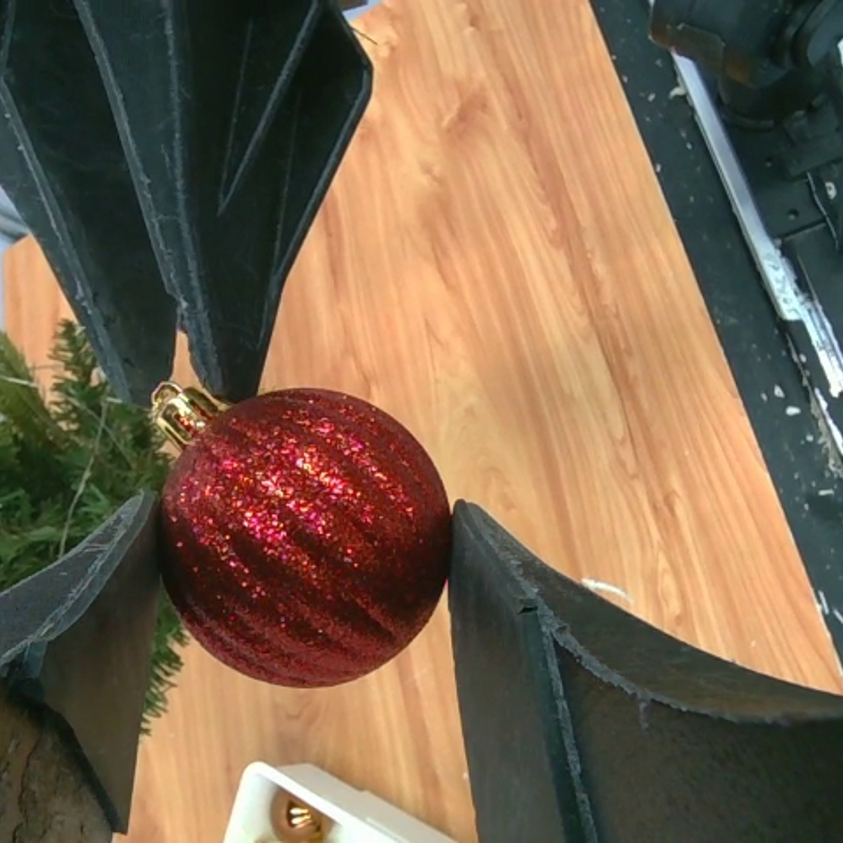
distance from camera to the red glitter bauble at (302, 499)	0.128 m
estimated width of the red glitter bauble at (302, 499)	0.050 m
